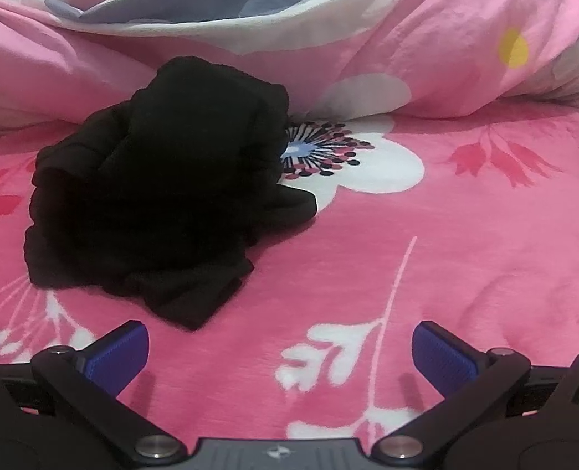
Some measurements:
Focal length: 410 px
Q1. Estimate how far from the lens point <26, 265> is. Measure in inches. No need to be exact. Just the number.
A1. 9

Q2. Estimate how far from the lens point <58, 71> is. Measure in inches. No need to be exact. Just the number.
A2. 13

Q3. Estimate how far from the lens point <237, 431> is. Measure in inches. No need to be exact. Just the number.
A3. 6

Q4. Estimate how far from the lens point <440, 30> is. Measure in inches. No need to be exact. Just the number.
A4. 13

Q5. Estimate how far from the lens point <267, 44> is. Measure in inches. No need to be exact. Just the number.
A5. 13

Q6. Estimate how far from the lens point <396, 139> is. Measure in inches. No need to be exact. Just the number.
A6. 15

